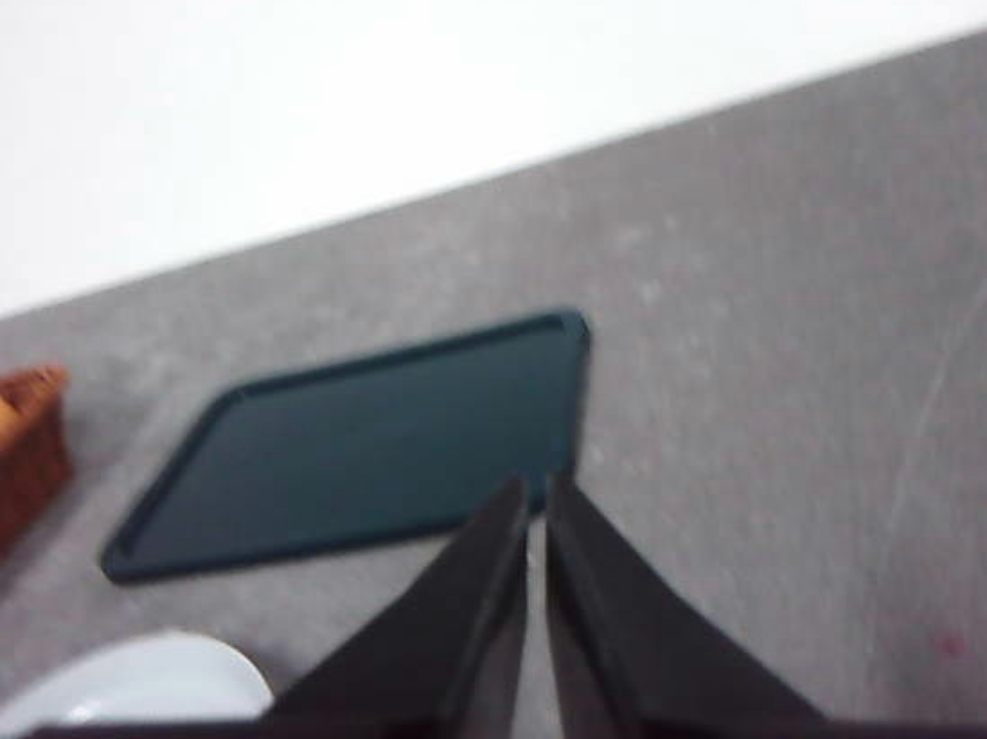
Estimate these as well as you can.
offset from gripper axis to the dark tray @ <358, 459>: Left 9.4 centimeters, down 16.5 centimeters.
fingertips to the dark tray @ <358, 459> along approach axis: 27.5 centimeters.
